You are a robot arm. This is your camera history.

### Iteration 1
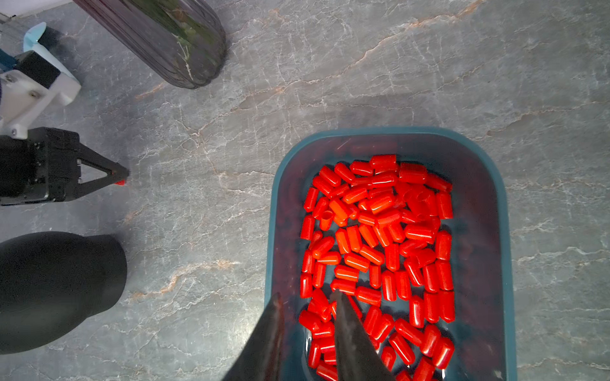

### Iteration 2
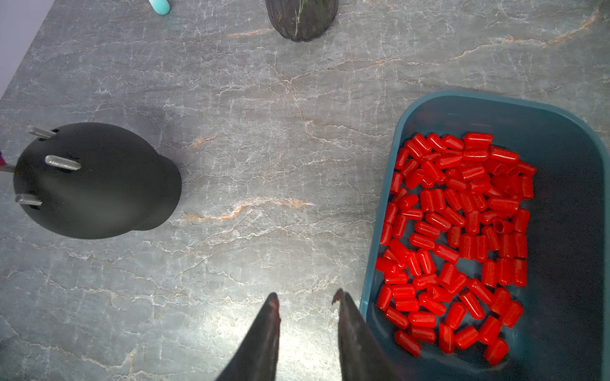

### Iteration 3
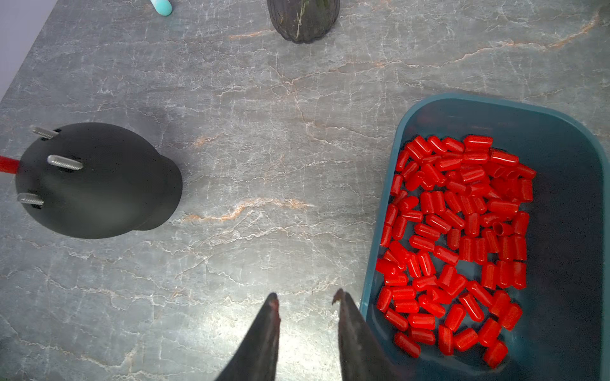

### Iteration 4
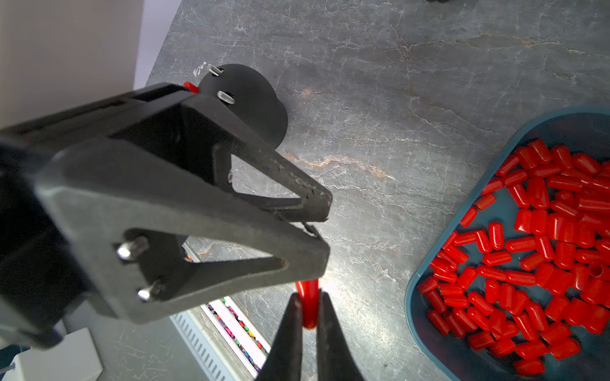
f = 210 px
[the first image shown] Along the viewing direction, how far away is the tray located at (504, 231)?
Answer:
0.136 m
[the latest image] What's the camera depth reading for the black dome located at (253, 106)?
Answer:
0.270 m
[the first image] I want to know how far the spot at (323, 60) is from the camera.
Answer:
0.249 m
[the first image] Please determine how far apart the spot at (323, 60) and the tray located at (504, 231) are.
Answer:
0.224 m
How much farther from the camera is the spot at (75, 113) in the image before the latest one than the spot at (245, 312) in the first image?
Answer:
0.104 m
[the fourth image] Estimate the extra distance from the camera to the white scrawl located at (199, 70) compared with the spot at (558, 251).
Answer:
0.234 m
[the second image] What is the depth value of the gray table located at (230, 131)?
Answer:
0.298 m
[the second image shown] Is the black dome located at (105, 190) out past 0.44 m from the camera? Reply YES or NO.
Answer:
NO
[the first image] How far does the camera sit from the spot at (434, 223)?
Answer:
0.191 m
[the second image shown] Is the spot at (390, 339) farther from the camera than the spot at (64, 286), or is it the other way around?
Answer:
the spot at (64, 286)
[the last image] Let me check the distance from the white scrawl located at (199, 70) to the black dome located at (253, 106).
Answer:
0.267 m
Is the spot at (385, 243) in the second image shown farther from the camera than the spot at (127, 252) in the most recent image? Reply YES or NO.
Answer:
YES
